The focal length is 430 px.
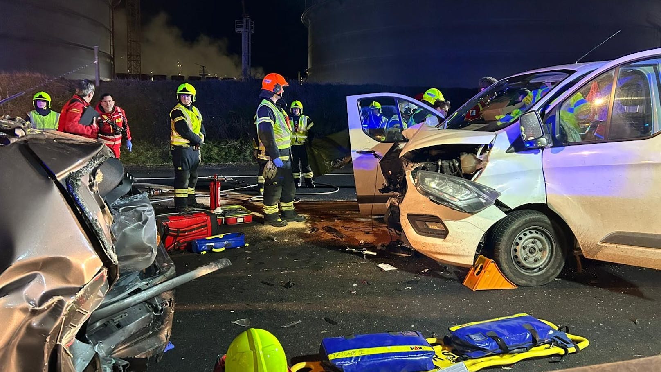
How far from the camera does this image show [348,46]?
29.5 meters

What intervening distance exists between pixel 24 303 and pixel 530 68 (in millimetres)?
27975

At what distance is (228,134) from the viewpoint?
15438mm

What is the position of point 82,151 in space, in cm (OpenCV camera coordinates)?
(-114, -16, 195)

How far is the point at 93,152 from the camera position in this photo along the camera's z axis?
2.00m

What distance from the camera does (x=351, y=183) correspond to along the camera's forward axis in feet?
33.6

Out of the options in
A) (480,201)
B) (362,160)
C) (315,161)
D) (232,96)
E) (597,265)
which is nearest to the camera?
(480,201)

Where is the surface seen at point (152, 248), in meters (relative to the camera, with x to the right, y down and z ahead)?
(-0.95, 0.34, 2.29)

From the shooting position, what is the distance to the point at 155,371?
262 centimetres

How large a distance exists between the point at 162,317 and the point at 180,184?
14.6 ft

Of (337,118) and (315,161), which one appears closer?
(315,161)

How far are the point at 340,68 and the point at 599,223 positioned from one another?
2776cm

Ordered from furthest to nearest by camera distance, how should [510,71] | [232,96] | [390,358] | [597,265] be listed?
[510,71]
[232,96]
[597,265]
[390,358]

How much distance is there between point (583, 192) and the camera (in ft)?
12.0

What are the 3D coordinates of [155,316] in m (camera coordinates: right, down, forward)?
(-0.95, 0.71, 2.32)

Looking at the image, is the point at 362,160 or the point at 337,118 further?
the point at 337,118

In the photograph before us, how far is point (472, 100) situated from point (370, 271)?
93.2 inches

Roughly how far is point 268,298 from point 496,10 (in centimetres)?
2590

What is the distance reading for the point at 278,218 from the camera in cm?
621

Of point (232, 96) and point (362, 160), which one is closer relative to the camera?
point (362, 160)

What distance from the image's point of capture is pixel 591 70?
3990 millimetres

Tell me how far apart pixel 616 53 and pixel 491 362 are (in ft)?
98.2

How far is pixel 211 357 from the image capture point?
110 inches
